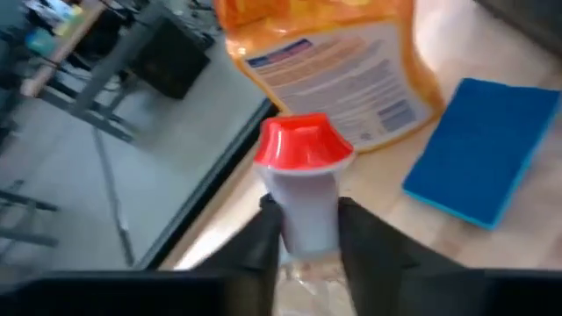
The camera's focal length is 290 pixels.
1. Suppose this photo were printed on window glass so it reads correctly from indoors. Seen from outdoors, is the blue sponge to the left or right of the red cap near <304, 144>?
Left.
2. In the camera image, which one lacks the other on its right side: the blue sponge or the red cap near <304, 144>?
The blue sponge.
3. Does the blue sponge fall short of being as far from the camera as the red cap near <304, 144>?
No.
4. A time-of-flight sensor at the camera times light round trips. Which gives the shorter round trip: the blue sponge or the red cap near <304, 144>?
The red cap.
